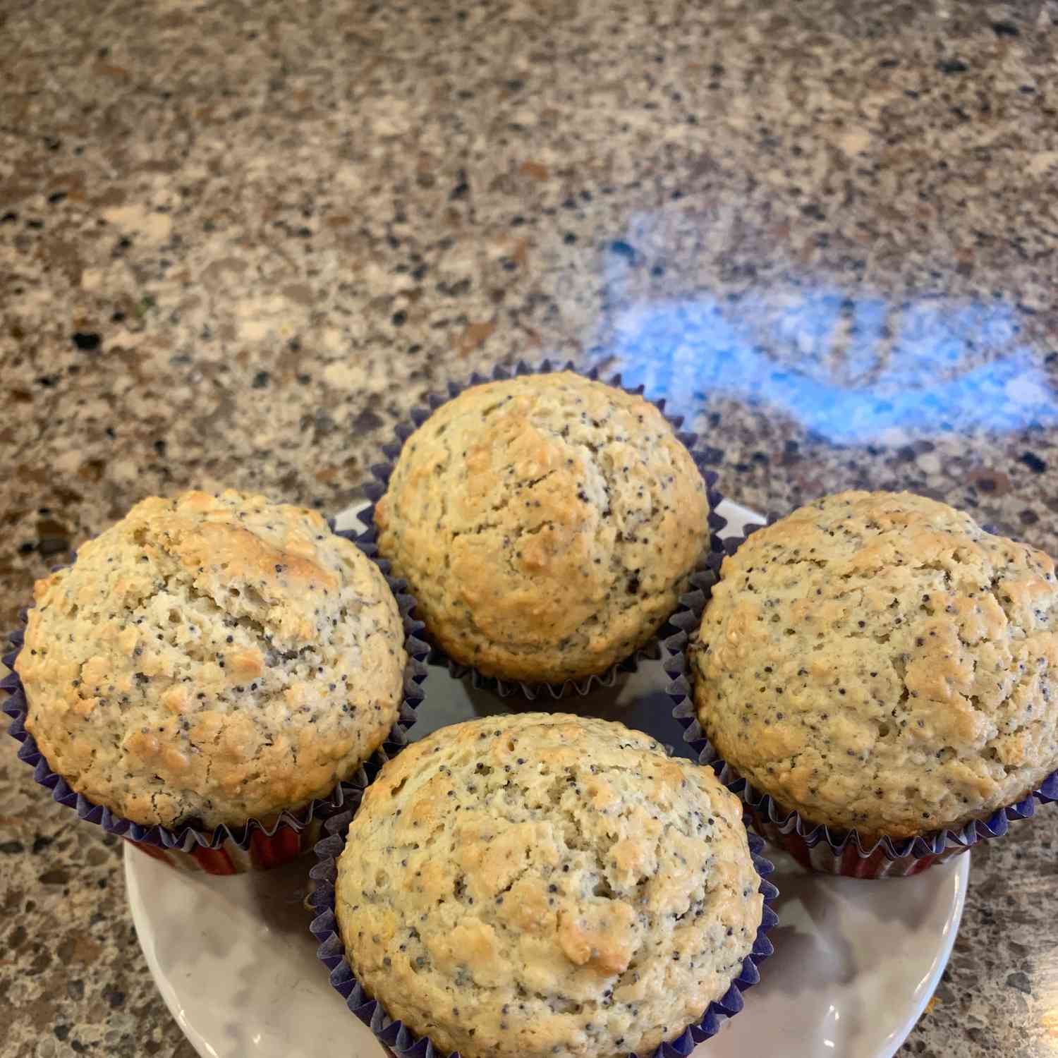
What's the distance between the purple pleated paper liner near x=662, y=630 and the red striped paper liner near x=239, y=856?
9.1 cm.
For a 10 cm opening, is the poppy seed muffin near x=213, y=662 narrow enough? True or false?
True.
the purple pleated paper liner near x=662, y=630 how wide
6.9 cm.
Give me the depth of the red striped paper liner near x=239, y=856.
28.9 cm.
